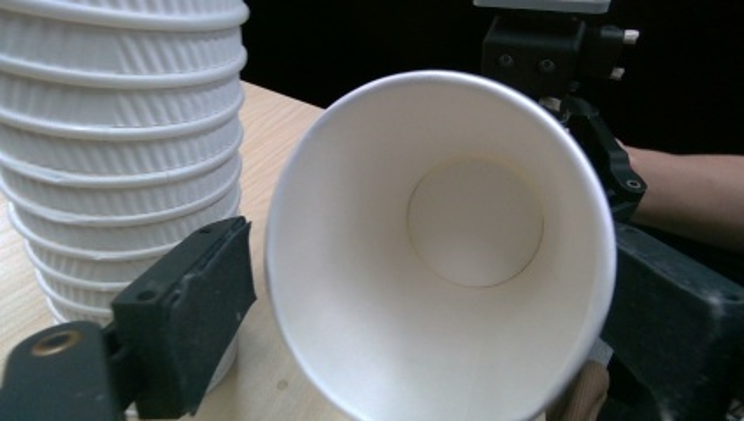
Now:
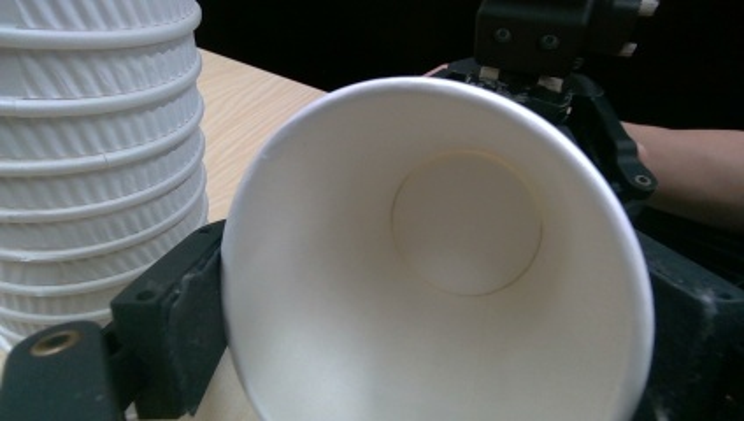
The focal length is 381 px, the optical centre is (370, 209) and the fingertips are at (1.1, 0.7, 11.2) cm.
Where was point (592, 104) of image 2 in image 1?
[588, 121]
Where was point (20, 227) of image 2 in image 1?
[95, 230]
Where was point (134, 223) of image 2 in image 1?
[183, 230]
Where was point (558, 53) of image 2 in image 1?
[555, 76]
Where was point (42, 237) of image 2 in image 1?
[111, 239]
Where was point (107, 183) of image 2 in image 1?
[167, 195]
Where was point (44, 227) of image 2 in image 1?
[114, 231]
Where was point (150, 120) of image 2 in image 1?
[203, 143]
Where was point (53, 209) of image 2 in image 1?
[123, 216]
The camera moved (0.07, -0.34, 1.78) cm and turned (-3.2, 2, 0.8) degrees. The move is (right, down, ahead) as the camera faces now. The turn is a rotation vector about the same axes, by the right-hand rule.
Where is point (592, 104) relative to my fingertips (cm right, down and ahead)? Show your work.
Same point in image 1: (588, 121)
Lens distortion: small
Without the rotation = (588, 121) rotated by (3.2, -2, -0.8) degrees = (572, 97)
Parallax in x = 572 - 592 = -20 px
Pixels from centre = 572 - 370 = 202 px
Depth = (focal length * move right - pixels from centre * move ahead) / parallax = (381 * 0.07 - 202 * 1.78) / (-20) = (26.67 - 359.56) / (-20) = -332.89 / (-20) = 16.6 cm
Right of the camera = (x - centre x) * depth / focal length = (592 - 370) * 16.6 / 381 = 9.7 cm
Down from the camera = (y - centre y) * depth / focal length = (104 - 209) * 16.6 / 381 = -4.6 cm
From the fingertips = (right, down, depth) - fingertips = (9.7, -4.6, 16.6) - (1.1, 0.7, 11.2) = (8.6, -5.3, 5.4) cm
Between the fingers? no
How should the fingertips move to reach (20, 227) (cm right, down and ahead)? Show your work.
Same point in image 1: (95, 230)
Lens distortion: small
Without the rotation = (95, 230) rotated by (3.2, -2, -0.8) degrees = (75, 213)
Parallax in x = 75 - 20 = 55 px
Pixels from centre = 75 - 370 = -295 px
Depth = (focal length * move right - pixels from centre * move ahead) / parallax = (381 * 0.07 - (-295) * 1.78) / 55 = (26.67 - (-525.1)) / 55 = 551.77 / 55 = 10.0 cm
Right of the camera = (x - centre x) * depth / focal length = (20 - 370) * 10.0 / 381 = -9.2 cm
Down from the camera = (y - centre y) * depth / focal length = (227 - 209) * 10.0 / 381 = 0.5 cm
From the fingertips = (right, down, depth) - fingertips = (-9.2, 0.5, 10.0) - (1.1, 0.7, 11.2) = (-10.3, -0.2, -1.2) cm
Between the fingers? no
